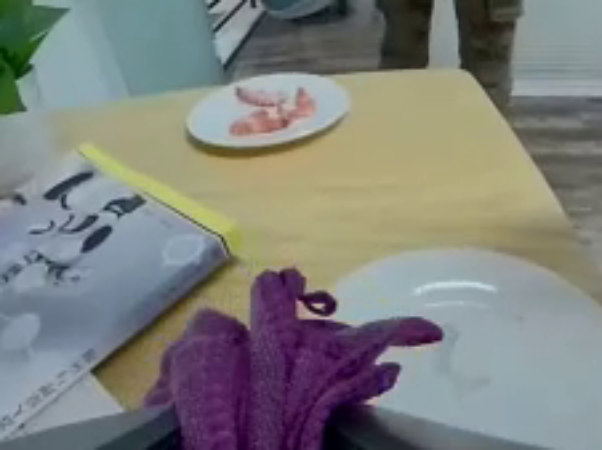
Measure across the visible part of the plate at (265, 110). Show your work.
Actual size ~ 15.0 cm
Edge pixels: (190, 111), (344, 111)
Size in the image = 344 - 190 = 154 px
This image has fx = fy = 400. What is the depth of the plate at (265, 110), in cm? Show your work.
Distance = focal length * actual size / size in the image = 400 * 15.0 / 154 = 39.0 cm
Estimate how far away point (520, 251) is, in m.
0.20
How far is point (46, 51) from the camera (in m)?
0.89
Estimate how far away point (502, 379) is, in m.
0.14
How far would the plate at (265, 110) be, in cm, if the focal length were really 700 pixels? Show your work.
Distance = focal length * actual size / size in the image = 700 * 15.0 / 154 = 68.2 cm
